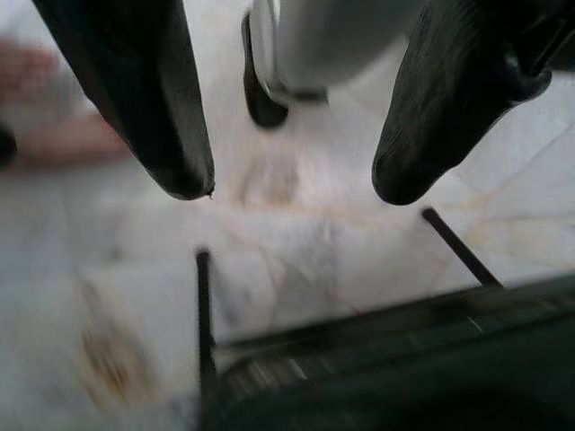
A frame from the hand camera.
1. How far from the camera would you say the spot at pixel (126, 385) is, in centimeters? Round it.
Approx. 65cm
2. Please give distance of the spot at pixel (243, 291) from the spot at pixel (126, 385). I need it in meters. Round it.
Approx. 0.27m
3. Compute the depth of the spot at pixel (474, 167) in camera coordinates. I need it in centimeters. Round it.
Approx. 68cm
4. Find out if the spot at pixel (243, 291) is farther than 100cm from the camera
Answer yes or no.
No
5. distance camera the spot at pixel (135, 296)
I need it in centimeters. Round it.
Approx. 63cm
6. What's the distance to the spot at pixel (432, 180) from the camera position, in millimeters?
Approx. 89mm
